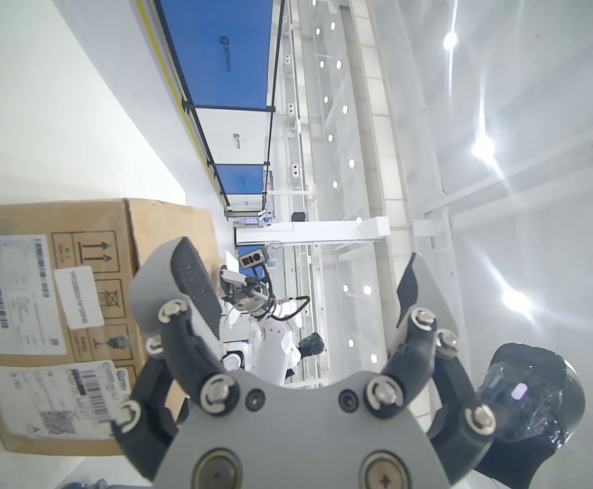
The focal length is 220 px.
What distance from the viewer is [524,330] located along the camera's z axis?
10.477 ft

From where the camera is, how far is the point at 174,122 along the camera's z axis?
7.868 ft

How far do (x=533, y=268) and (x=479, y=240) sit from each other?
0.921 m

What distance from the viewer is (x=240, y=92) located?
8.386 feet

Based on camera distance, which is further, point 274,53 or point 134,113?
point 274,53

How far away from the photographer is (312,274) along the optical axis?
7445mm

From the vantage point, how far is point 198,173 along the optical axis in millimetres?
3419

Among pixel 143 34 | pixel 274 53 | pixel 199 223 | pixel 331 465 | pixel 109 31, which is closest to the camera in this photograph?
pixel 331 465

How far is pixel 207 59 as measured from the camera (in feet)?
7.021

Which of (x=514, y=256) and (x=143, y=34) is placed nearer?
(x=143, y=34)

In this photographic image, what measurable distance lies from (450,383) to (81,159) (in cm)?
47.4

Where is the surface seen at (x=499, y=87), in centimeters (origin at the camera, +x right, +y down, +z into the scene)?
(317.5, -254.2, 326.2)

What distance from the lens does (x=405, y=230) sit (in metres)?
5.458

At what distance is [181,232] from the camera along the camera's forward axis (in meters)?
0.255

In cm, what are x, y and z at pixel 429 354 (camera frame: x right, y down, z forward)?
(4.1, 3.5, 6.9)

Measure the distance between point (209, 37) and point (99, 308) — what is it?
2737 mm

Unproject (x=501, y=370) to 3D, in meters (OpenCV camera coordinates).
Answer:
(0.414, 0.264, 0.428)

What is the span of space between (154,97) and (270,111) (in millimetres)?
1387

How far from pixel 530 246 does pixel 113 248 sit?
4620 millimetres

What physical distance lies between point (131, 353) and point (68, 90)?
1.209 feet

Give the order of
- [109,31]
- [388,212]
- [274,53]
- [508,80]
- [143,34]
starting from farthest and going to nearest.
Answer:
[388,212]
[508,80]
[274,53]
[143,34]
[109,31]

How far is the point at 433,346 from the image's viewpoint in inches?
2.82

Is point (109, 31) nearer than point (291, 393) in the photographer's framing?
No
